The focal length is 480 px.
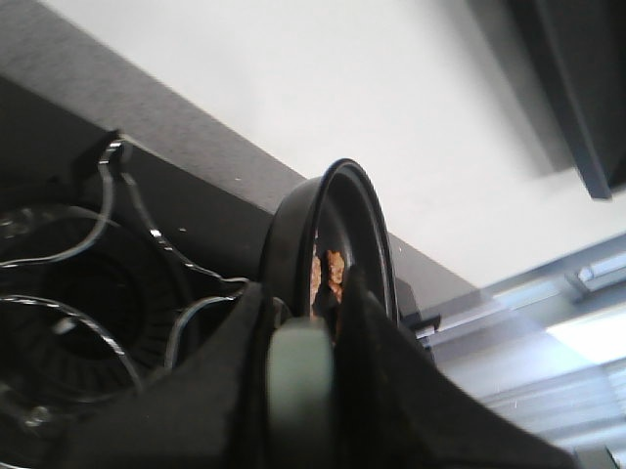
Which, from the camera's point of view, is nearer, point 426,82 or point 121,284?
point 121,284

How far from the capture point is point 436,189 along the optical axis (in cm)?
75.5

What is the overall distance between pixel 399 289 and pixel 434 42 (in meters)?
0.390

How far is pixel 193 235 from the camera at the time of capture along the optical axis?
17.04 inches

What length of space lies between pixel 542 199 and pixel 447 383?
85.4cm

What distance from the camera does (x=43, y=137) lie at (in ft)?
1.143

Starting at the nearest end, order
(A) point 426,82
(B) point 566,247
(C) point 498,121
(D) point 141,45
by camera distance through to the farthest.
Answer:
(D) point 141,45, (A) point 426,82, (C) point 498,121, (B) point 566,247

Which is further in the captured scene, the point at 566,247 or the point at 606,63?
the point at 566,247

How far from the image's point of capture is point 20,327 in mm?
242

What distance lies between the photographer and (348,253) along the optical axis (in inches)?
12.09

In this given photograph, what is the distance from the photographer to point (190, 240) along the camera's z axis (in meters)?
0.425

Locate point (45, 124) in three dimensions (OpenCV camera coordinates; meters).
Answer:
(-0.197, -0.065, 0.355)

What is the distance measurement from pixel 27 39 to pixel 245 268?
0.866ft

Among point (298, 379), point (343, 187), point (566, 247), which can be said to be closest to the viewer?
point (298, 379)

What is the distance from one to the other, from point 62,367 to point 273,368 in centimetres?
20.5

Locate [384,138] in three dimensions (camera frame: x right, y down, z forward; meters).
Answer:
(0.093, -0.098, 0.628)

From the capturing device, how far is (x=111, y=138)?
31.2 centimetres

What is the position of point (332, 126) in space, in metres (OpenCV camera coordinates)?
(0.023, -0.107, 0.594)

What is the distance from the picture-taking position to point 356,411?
8.9cm

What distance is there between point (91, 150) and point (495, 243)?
826 millimetres

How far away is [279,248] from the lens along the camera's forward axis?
0.617 feet

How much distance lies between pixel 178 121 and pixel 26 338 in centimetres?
29.8

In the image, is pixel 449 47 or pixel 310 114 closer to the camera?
pixel 449 47
